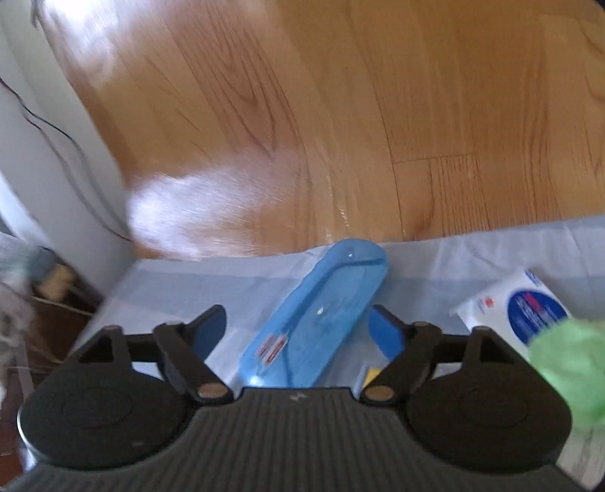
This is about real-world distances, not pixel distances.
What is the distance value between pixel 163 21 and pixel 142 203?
0.891 ft

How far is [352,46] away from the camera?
0.195 meters

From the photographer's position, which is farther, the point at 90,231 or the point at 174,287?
the point at 90,231

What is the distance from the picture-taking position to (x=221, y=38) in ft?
0.699

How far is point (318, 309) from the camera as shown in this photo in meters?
0.178

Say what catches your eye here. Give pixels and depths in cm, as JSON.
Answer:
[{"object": "cloth", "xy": [472, 261], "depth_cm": 18.8}, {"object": "long translucent blue plastic case", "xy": [321, 314], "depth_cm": 17.6}, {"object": "blue label", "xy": [518, 307], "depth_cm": 13.3}, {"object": "wooden floor", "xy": [340, 114], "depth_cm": 24.6}]

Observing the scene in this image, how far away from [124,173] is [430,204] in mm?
432

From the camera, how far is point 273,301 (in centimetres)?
23.5

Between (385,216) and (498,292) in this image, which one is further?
(385,216)

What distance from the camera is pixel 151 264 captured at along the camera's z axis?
35.6cm

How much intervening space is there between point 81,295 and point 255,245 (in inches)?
16.30

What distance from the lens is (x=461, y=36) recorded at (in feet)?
0.504

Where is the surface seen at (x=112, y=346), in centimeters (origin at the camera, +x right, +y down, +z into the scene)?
(-5.5, 3.1, 6.8)

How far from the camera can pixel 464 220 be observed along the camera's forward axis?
23.5cm

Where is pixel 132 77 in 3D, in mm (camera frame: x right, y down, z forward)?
(-203, -206, 263)

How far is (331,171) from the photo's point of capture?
0.914 ft

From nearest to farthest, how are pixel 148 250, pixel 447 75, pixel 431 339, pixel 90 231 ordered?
pixel 431 339
pixel 447 75
pixel 148 250
pixel 90 231

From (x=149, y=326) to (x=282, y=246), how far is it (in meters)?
0.170
